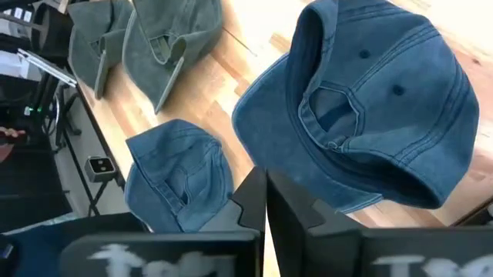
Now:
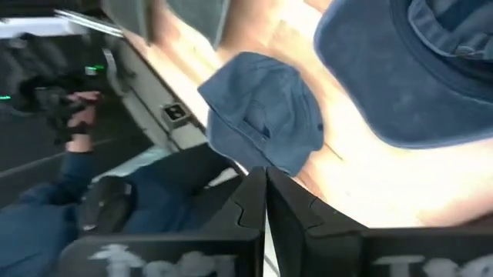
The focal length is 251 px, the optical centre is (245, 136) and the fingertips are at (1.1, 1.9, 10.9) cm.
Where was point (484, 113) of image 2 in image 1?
[344, 194]
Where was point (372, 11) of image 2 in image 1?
[275, 105]
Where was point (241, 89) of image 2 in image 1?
[168, 151]
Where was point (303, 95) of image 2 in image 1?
[220, 164]
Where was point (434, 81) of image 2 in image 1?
[315, 166]
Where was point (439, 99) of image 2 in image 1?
[317, 180]
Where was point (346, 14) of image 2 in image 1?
[255, 102]
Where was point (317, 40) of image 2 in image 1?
[235, 119]
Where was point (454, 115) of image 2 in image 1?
[326, 193]
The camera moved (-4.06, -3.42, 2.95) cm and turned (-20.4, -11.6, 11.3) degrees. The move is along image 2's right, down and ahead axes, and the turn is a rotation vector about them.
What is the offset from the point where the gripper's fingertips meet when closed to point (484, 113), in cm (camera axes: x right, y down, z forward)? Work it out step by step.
Same point in image 1: (344, 194)
Lens distortion: small
Without the rotation = (344, 194) rotated by (20.4, 11.6, -11.3) degrees = (410, 77)
Shift in x = 410 - 484 = -74 px
Pixels from centre = 410 - 245 = 165 px
Depth = (focal length * move right - pixels from centre * move ahead) / shift = (251 * (-4.06) - 165 * 2.95) / (-74) = (-1019.06 - 486.75) / (-74) = -1505.81 / (-74) = 20.3 cm
Right of the camera: about 19.6 cm
Down from the camera: about -1.9 cm
From the fingertips = (right, down, depth) - fingertips = (19.6, -1.9, 20.3) - (1.1, 1.9, 10.9) = (18.5, -3.8, 9.4) cm
Between the fingers? no
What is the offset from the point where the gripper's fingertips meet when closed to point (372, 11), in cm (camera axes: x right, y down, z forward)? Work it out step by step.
Same point in image 1: (275, 105)
Lens distortion: small
Without the rotation = (275, 105) rotated by (20.4, 11.6, -11.3) degrees = (318, -10)
Shift in x = 318 - 372 = -54 px
Pixels from centre = 318 - 245 = 73 px
Depth = (focal length * move right - pixels from centre * move ahead) / shift = (251 * (-4.06) - 73 * 2.95) / (-54) = (-1019.06 - 215.35) / (-54) = -1234.41 / (-54) = 22.9 cm
Right of the camera: about 11.7 cm
Down from the camera: about -11.6 cm
From the fingertips = (right, down, depth) - fingertips = (11.7, -11.6, 22.9) - (1.1, 1.9, 10.9) = (10.6, -13.5, 12.0) cm
Between the fingers? no
